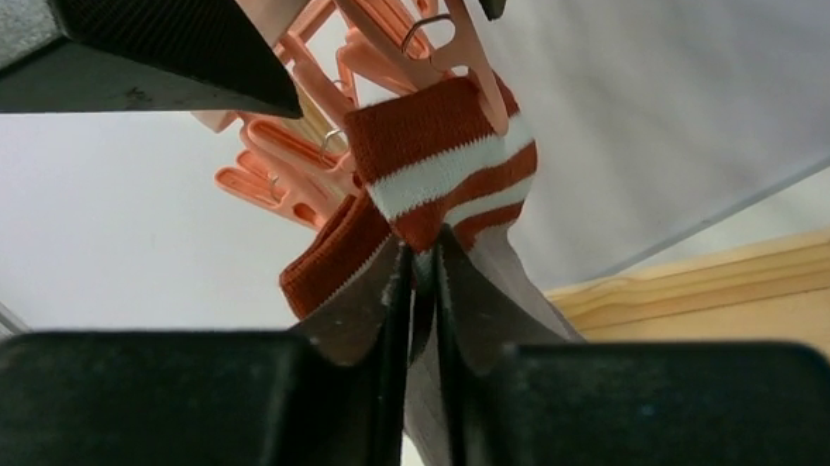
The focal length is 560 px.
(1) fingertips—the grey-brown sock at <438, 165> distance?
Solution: about 0.027 meters
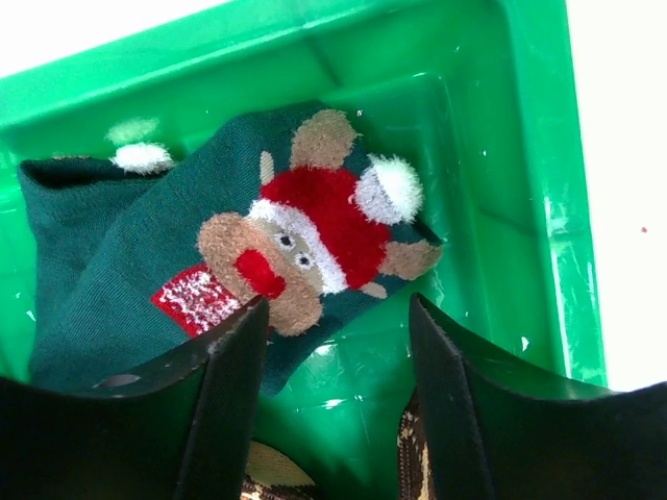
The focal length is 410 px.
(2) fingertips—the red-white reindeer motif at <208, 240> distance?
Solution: about 0.049 meters
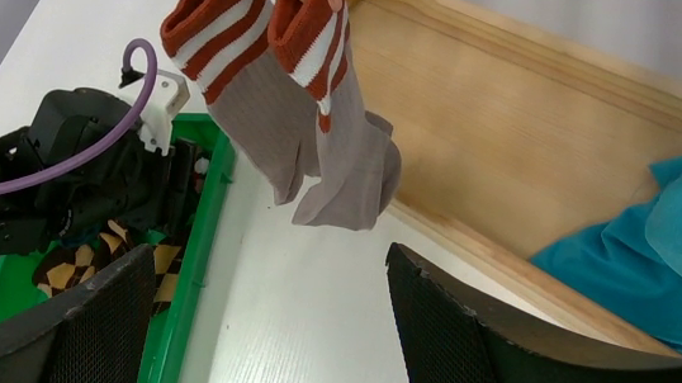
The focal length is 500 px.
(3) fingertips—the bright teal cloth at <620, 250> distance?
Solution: about 0.408 meters
